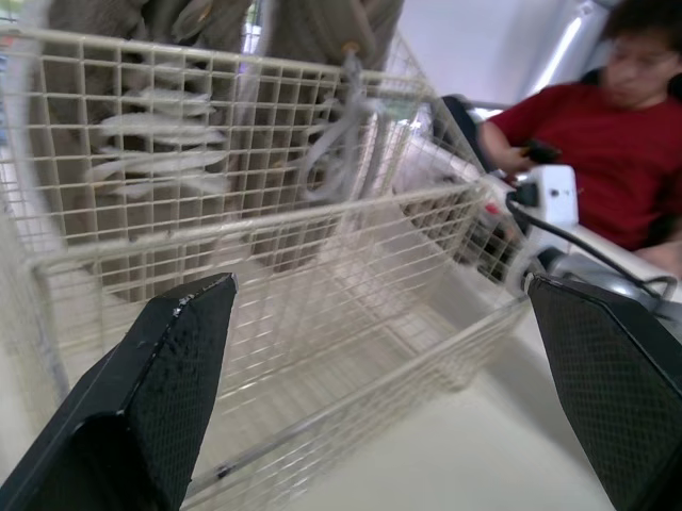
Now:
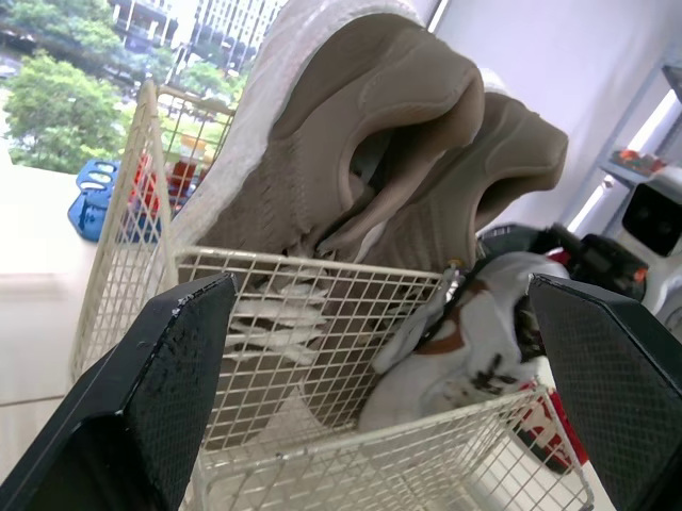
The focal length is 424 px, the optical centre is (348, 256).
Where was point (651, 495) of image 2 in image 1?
on the gripper
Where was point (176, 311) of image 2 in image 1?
on the gripper
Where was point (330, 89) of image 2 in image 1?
out of view
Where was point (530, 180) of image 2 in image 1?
out of view
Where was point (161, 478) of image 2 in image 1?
on the gripper
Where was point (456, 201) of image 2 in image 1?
out of view
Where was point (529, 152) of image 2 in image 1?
out of view
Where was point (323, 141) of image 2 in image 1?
out of view
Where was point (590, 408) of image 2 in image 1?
on the gripper
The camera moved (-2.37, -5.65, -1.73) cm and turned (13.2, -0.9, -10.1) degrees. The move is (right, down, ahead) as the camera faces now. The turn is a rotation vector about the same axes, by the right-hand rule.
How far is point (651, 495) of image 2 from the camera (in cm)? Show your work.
Same point in image 1: it moves with the camera, so can't triangulate
Depth: about 6.2 cm
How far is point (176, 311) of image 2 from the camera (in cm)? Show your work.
Same point in image 1: it moves with the camera, so can't triangulate
Depth: about 7.2 cm
